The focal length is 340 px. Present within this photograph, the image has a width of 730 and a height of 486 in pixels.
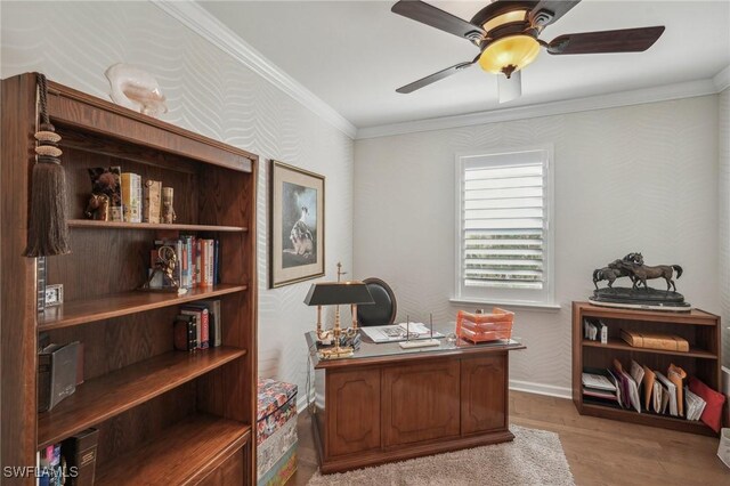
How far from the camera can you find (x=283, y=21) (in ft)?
6.48

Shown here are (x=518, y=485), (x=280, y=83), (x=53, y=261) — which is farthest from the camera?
(x=280, y=83)

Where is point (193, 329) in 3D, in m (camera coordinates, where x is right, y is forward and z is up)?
(-0.88, 1.74, -0.44)

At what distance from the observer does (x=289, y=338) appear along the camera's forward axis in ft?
9.17

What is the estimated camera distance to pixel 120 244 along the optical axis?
4.97 feet

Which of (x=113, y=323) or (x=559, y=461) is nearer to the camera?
(x=113, y=323)

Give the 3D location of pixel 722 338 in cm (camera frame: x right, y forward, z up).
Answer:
(285, 270, -76)

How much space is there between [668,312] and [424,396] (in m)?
2.06

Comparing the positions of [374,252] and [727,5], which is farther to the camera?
[374,252]

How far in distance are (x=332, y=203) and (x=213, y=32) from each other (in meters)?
1.86

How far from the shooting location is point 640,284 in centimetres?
288

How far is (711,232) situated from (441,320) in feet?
7.87

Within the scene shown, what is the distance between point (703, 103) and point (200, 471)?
4.33m

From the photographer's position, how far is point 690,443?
2445 millimetres

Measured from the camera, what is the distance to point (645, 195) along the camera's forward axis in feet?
9.81

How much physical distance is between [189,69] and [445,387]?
2.53 meters

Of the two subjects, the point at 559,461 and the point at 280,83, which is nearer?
the point at 559,461

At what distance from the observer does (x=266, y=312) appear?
2523mm

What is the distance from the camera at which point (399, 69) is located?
2.54m

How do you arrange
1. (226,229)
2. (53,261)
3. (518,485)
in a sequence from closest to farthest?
(53,261), (226,229), (518,485)

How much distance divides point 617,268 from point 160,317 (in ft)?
10.9

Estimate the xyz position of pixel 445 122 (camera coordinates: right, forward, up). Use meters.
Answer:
(0.86, 3.62, 1.29)

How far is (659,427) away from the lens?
8.68 feet
